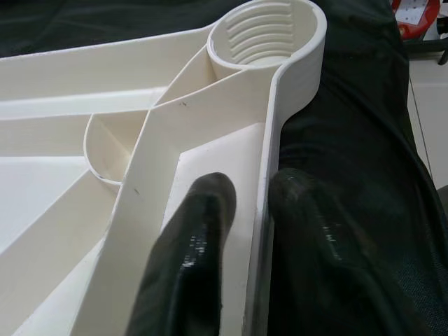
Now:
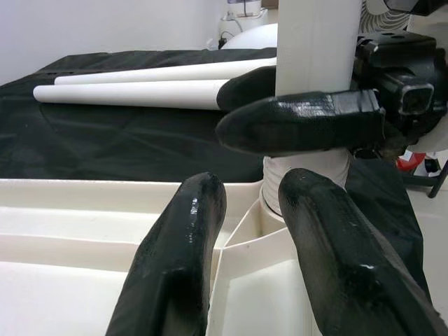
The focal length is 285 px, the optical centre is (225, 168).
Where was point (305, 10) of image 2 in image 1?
out of view
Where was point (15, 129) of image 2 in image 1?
out of view
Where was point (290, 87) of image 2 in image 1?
out of view
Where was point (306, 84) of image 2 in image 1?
out of view
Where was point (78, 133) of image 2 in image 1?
out of view
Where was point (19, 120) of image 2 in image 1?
out of view
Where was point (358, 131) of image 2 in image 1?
out of view
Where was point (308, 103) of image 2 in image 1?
out of view
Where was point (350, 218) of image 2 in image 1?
on the gripper
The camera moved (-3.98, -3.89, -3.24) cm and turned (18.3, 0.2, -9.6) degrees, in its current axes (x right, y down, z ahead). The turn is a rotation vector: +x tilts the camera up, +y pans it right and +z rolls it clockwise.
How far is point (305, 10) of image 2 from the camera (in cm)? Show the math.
In image 1: out of view, so can't triangulate
Depth ≈ 11.0 cm
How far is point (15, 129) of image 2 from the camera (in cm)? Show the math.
In image 1: out of view, so can't triangulate
Depth ≈ 36.6 cm
